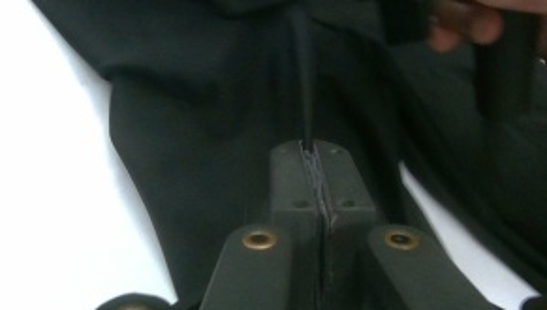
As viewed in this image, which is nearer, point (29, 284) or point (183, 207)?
point (29, 284)

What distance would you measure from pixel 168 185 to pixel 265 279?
0.359ft

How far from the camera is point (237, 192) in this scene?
6.84 inches

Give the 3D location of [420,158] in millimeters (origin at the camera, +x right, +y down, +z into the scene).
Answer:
(81, 2, 226)

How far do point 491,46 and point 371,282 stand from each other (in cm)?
13.7

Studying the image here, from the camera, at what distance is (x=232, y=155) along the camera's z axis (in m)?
0.184

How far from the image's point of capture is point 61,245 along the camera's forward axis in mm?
141

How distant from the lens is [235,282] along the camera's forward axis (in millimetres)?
62

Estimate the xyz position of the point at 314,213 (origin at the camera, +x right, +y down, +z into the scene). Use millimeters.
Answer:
(8, 11, 80)

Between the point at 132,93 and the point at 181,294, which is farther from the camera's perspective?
the point at 132,93

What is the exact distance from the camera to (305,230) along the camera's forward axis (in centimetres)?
8.0

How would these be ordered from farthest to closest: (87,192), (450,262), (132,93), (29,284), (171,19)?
(171,19) → (132,93) → (87,192) → (29,284) → (450,262)

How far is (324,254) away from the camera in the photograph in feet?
0.268

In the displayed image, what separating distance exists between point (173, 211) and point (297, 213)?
0.091 metres

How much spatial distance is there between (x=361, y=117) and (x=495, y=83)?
0.064 metres

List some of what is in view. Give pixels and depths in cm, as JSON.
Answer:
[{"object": "black fabric", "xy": [188, 94], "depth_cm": 19.2}]

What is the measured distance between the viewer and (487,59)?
0.172 meters

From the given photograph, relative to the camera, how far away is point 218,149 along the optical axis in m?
0.183
